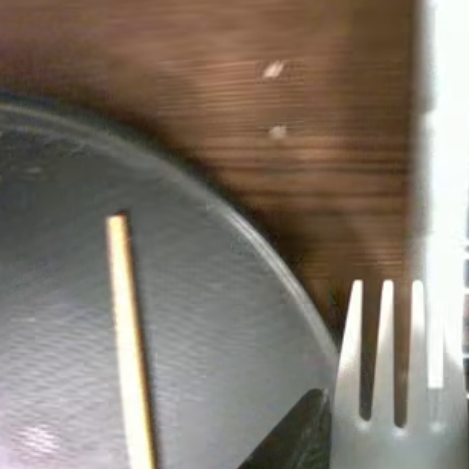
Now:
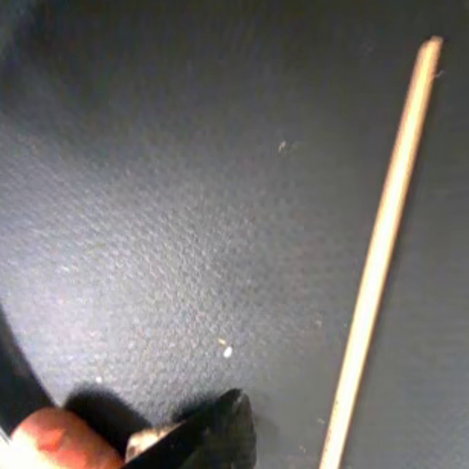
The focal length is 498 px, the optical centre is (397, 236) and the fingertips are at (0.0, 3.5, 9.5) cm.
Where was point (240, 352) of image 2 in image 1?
out of view
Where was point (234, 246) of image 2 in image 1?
[15, 410]
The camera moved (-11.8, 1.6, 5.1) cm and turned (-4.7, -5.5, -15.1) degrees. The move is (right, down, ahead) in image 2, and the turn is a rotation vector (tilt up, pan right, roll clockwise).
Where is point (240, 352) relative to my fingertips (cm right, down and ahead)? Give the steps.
Match in image 1: out of view, so can't triangulate
Depth by eye ≈ 25.7 cm
Right of the camera = (x - centre x) * depth / focal length = (240 - 397) * 25.7 / 498 = -8.1 cm
Down from the camera = (y - centre y) * depth / focal length = (352 - 236) * 25.7 / 498 = 6.0 cm
From the fingertips = (right, down, depth) - fingertips = (-8.1, 6.0, 25.7) - (0.0, 3.5, 9.5) = (-8.1, 2.5, 16.2) cm
Between the fingers? no
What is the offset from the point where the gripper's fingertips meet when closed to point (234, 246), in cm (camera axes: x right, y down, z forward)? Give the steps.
Match in image 1: (15, 410)
Lens distortion: small
Corrected for the turn = (15, 410) rotated by (4.7, 5.5, 15.1) degrees = (67, 266)
Parallax in x = 67 - 234 = -167 px
Pixels from centre = 67 - 397 = -330 px
Depth = (focal length * move right - pixels from centre * move ahead) / parallax = (498 * (-11.8) - (-330) * 5.1) / (-167) = (-5876.4 - (-1683)) / (-167) = -4193.4 / (-167) = 25.1 cm
Right of the camera = (x - centre x) * depth / focal length = (234 - 397) * 25.1 / 498 = -8.2 cm
Down from the camera = (y - centre y) * depth / focal length = (246 - 236) * 25.1 / 498 = 0.5 cm
From the fingertips = (right, down, depth) - fingertips = (-8.2, 0.5, 25.1) - (0.0, 3.5, 9.5) = (-8.2, -3.0, 15.6) cm
Between the fingers? no
